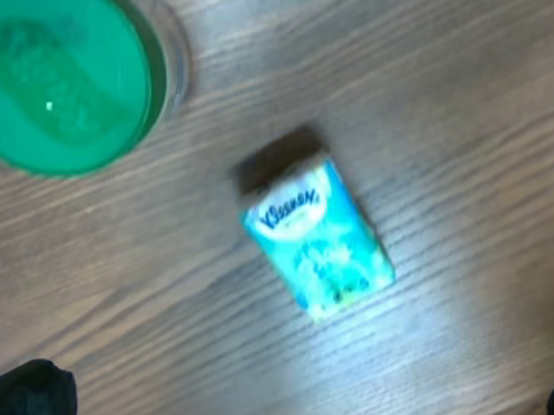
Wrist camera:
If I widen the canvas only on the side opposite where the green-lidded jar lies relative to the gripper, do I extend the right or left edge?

right

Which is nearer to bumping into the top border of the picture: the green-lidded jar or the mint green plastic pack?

the green-lidded jar

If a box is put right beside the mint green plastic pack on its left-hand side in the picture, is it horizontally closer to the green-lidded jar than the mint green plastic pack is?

yes

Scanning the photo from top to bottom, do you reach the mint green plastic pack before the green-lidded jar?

no

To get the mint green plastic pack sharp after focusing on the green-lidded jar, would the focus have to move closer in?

no

